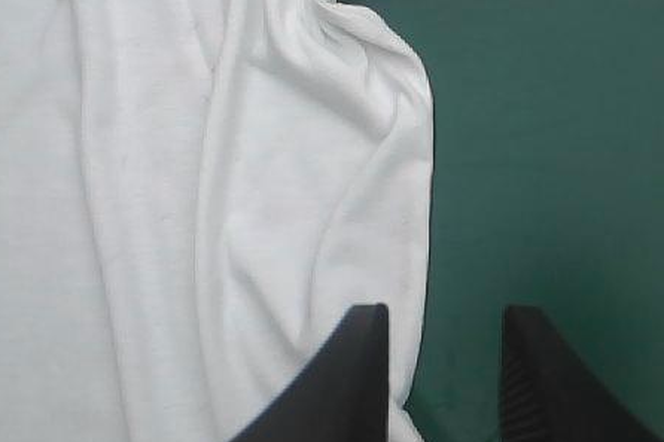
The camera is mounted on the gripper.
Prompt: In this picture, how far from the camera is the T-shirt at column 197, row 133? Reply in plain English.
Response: That's 0.35 metres.

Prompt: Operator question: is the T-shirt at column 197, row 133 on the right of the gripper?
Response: No

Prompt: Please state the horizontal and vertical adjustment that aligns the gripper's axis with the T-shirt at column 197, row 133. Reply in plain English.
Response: You'd move 0.11 metres left and 0.04 metres down.

